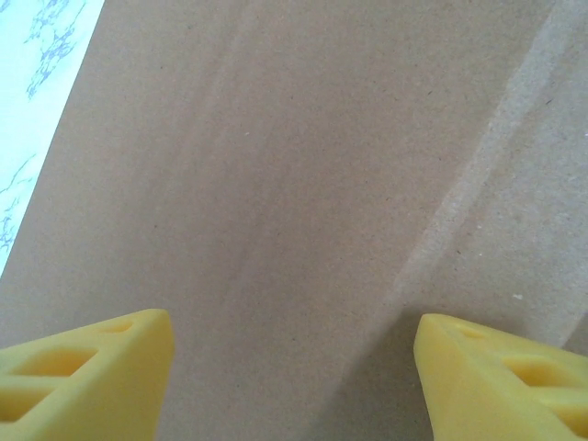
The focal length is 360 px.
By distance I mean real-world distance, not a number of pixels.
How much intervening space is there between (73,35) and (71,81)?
40mm

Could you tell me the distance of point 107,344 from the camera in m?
0.072

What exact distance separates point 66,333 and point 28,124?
0.893 ft

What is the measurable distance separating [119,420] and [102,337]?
1.7 centimetres

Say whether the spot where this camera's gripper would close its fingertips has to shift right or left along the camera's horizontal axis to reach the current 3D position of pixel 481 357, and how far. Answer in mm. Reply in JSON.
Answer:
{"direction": "right", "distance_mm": 35}

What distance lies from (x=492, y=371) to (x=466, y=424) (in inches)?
0.58

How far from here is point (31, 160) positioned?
0.880 feet

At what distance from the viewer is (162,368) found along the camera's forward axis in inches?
3.53

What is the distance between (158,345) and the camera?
8.7cm

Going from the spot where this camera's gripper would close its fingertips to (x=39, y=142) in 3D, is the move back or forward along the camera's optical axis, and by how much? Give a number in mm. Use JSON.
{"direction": "forward", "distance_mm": 174}

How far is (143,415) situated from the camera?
80 mm

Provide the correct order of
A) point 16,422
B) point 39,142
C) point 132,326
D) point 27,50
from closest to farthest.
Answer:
1. point 16,422
2. point 132,326
3. point 39,142
4. point 27,50

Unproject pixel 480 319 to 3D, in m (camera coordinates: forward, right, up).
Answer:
(0.096, 0.051, -0.027)

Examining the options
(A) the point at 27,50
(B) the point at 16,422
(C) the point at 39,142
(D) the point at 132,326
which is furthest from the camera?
(A) the point at 27,50

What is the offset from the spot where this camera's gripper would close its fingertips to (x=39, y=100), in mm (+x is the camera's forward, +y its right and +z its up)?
(182, -199, 122)

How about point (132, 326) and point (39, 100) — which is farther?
point (39, 100)

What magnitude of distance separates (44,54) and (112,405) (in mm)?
320

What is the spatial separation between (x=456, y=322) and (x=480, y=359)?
0.054 ft

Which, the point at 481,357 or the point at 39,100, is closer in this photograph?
the point at 481,357

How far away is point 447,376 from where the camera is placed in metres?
0.078

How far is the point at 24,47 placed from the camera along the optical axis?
0.295 metres

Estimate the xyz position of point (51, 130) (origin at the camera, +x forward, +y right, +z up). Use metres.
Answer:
(0.266, -0.180, 0.066)

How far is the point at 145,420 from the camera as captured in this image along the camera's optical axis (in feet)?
0.266

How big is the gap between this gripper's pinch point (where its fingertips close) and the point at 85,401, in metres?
0.051

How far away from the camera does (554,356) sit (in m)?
0.069

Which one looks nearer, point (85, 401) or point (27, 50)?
point (85, 401)

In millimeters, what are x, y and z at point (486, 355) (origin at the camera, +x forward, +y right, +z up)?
(70, 38, -27)
